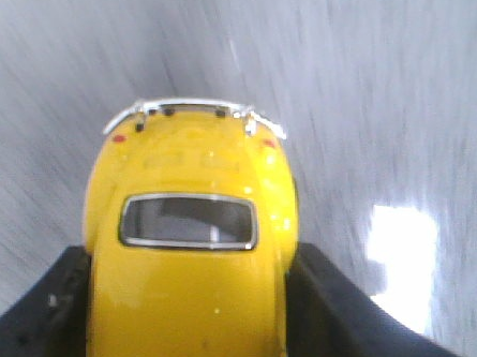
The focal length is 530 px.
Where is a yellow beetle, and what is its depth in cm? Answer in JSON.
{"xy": [191, 223], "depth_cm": 9.8}
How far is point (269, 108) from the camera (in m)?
0.208
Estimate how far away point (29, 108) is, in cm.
22.4
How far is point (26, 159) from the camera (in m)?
0.223
